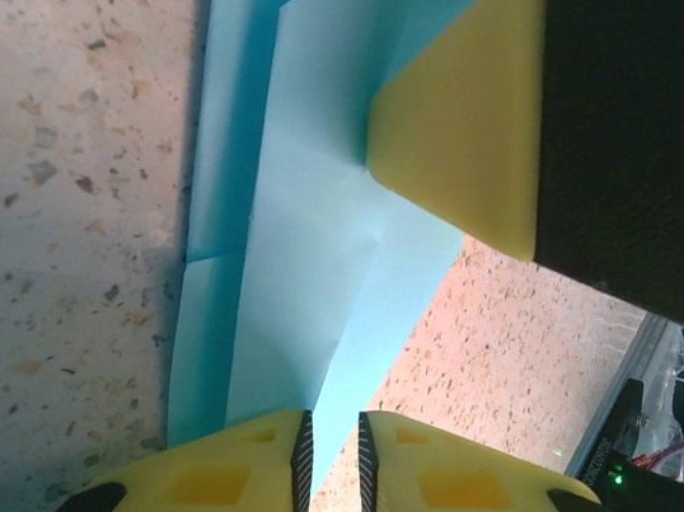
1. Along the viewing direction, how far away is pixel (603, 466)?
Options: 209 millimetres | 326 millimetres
326 millimetres
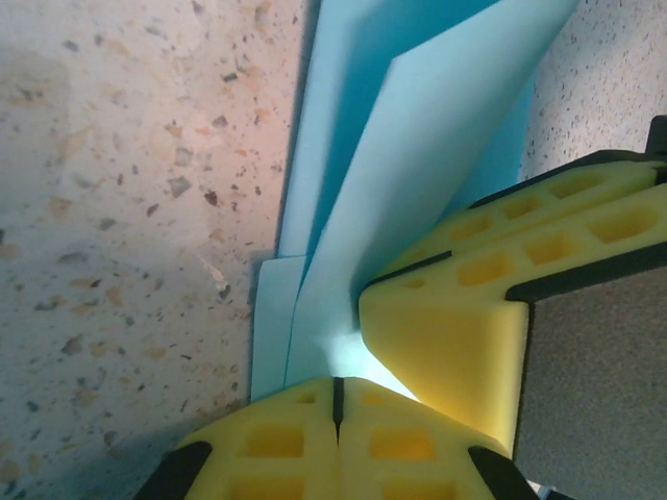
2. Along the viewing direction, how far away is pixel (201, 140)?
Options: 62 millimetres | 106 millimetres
62 millimetres
